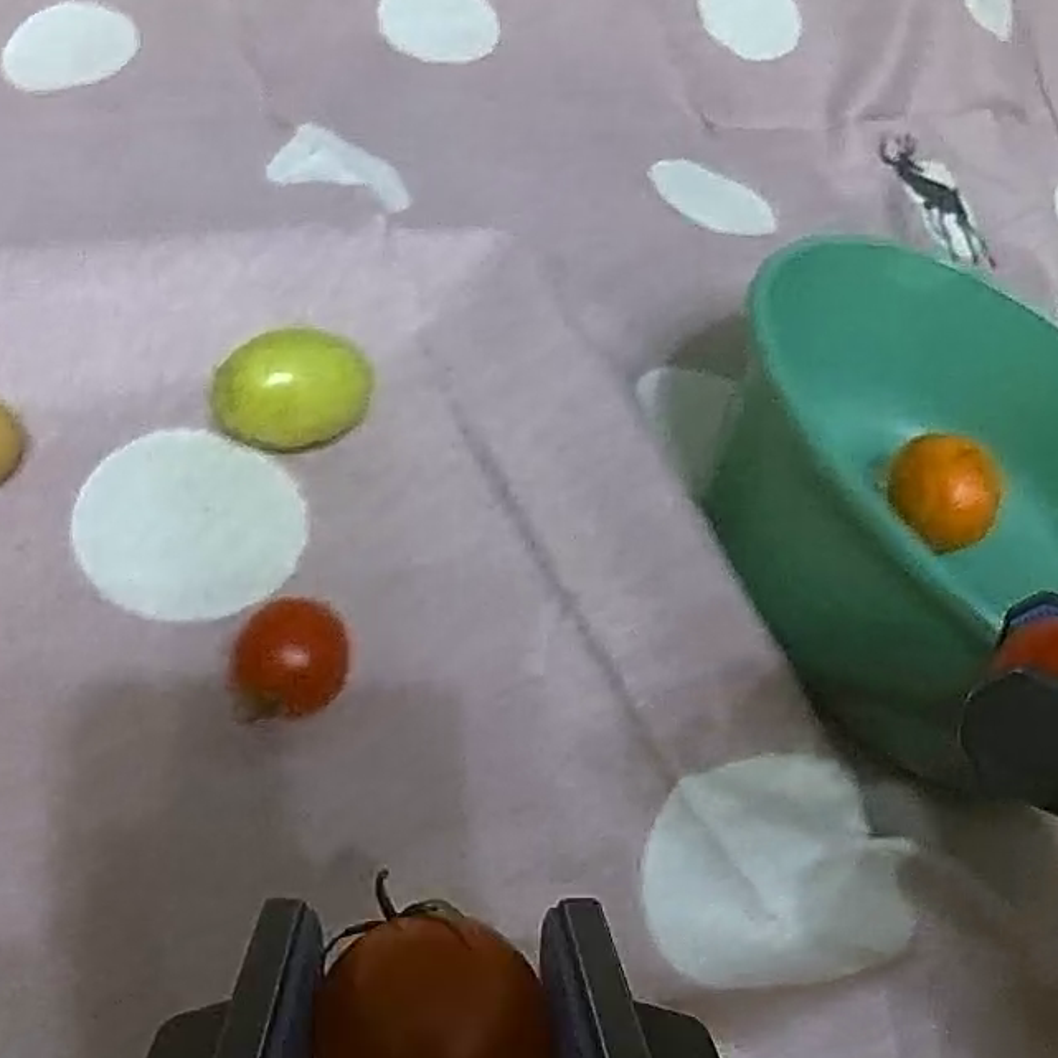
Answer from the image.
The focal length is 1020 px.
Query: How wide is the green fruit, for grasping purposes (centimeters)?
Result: 4.7 centimetres
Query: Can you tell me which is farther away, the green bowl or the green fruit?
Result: The green bowl
